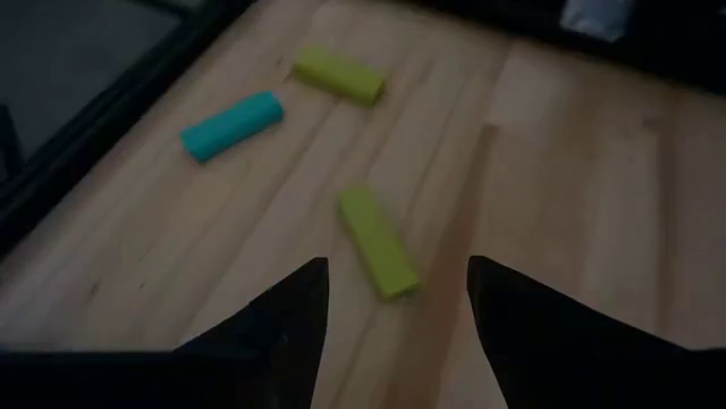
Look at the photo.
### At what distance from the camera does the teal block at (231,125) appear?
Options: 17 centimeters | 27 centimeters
27 centimeters

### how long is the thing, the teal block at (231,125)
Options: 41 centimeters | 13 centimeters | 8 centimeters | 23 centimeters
8 centimeters

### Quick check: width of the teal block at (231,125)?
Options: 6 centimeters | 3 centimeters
3 centimeters

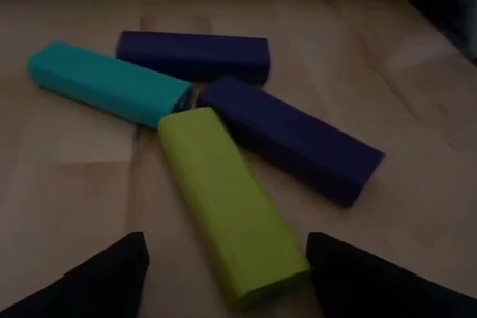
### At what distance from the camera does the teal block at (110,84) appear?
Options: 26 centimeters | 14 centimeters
14 centimeters

